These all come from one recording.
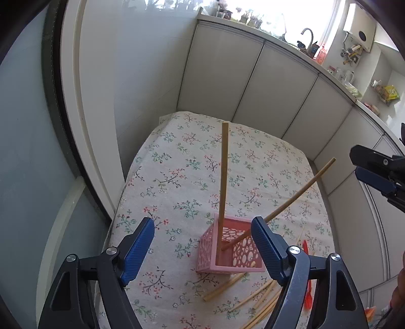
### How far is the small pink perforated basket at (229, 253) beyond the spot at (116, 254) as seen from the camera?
It's 20.3 centimetres farther away.

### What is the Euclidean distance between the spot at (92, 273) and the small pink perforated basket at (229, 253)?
25.8 centimetres or so.

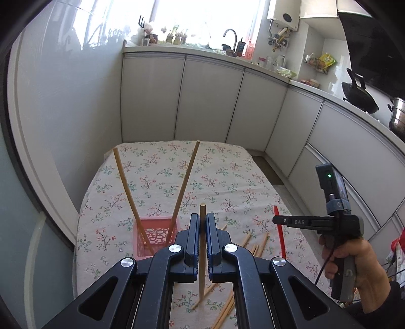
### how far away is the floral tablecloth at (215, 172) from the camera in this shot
About 55.8 centimetres.

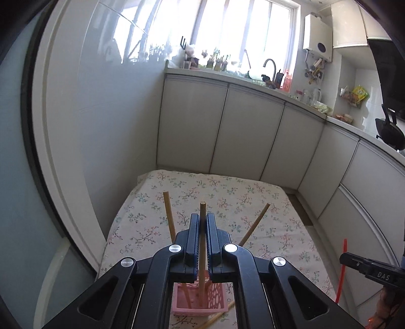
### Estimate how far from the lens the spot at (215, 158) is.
About 110.2 centimetres.

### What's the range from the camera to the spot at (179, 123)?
I'd say 98.3 centimetres.

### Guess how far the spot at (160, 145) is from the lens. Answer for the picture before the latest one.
62.2 centimetres.

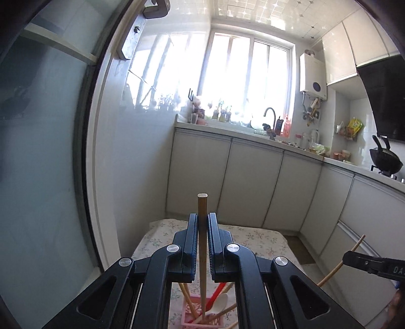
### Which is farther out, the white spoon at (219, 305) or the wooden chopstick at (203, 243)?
The white spoon lies farther out.

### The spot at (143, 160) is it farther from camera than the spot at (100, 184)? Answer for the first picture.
Yep

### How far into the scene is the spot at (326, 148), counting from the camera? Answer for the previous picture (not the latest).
88.4 centimetres.

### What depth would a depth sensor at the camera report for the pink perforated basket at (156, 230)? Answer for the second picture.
The depth is 27.1 centimetres.

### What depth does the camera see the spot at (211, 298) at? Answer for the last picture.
Roughly 24.8 centimetres.

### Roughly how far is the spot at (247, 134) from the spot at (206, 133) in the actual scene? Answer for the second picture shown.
Around 34.2 centimetres, point to point.

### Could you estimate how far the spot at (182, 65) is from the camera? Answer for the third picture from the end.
I'd estimate 79.3 centimetres.

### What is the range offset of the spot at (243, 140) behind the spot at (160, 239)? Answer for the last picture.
Close to 50.6 centimetres.

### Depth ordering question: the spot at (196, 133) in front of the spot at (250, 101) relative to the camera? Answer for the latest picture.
Yep

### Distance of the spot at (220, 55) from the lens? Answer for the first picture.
The spot at (220, 55) sits about 71.0 centimetres away.

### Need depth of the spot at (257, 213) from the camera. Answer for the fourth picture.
I'd estimate 117.2 centimetres.

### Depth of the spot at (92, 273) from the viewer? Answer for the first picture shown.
The camera is 5.3 centimetres from the spot at (92, 273).

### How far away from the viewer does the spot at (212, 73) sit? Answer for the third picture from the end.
It's 85.4 centimetres away.

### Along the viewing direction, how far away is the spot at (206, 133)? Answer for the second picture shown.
I'd estimate 114.9 centimetres.

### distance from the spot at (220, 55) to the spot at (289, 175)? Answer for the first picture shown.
Roughly 77.5 centimetres in a straight line.

